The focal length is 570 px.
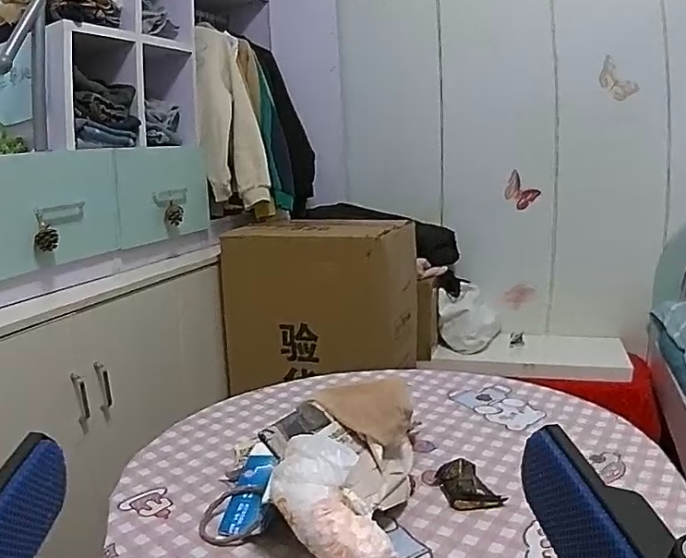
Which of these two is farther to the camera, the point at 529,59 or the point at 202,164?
the point at 529,59

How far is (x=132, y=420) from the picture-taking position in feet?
3.88

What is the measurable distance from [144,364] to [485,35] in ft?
4.97

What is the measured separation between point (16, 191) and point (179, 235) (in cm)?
54.4

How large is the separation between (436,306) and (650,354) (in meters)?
0.80

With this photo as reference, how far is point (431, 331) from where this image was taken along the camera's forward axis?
178.4 cm

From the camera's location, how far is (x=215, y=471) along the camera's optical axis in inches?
21.66

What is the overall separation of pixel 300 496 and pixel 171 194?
118.8 centimetres

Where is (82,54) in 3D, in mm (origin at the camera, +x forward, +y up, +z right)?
(1225, 560, -635)

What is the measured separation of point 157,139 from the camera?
1421mm

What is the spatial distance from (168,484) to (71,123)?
90.3 centimetres

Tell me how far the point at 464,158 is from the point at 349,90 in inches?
18.93

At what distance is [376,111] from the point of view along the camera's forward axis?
6.466ft

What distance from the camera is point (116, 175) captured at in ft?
4.05

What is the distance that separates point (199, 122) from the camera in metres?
1.56

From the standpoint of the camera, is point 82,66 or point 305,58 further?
point 305,58

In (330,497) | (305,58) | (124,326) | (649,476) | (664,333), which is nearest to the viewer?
(330,497)

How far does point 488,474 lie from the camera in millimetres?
535

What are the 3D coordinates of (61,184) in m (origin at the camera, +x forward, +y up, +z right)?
(1.078, 0.199, -0.587)

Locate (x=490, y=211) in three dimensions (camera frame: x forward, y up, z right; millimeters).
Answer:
(1924, 233, 514)

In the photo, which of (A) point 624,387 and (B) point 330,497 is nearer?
(B) point 330,497

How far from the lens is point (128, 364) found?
3.851 ft

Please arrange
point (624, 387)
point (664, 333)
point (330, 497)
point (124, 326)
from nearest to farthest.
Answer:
point (330, 497) < point (124, 326) < point (624, 387) < point (664, 333)
